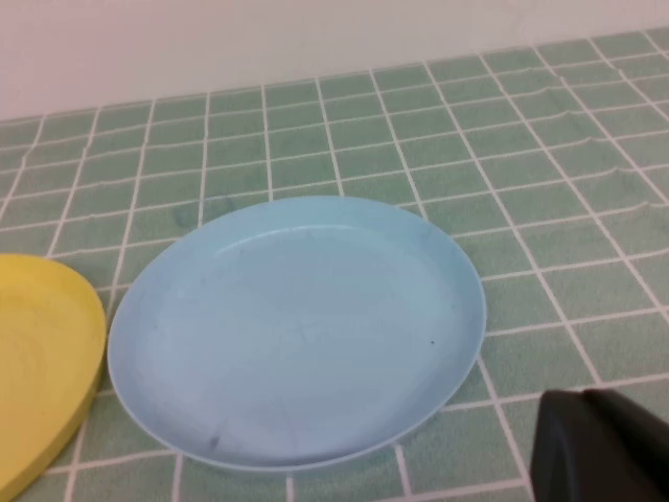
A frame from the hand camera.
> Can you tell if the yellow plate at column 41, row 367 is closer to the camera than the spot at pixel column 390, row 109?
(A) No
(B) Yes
B
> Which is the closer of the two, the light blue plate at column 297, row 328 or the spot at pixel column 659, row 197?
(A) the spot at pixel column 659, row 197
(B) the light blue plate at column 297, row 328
B
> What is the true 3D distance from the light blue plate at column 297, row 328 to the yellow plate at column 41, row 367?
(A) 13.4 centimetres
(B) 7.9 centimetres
A
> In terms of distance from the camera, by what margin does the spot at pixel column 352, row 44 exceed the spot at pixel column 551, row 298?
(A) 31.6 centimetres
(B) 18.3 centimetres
B
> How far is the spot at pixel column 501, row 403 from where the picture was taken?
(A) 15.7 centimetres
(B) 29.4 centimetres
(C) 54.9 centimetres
B
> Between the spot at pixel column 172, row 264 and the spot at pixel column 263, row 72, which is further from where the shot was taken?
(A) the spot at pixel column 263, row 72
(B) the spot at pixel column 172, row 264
A
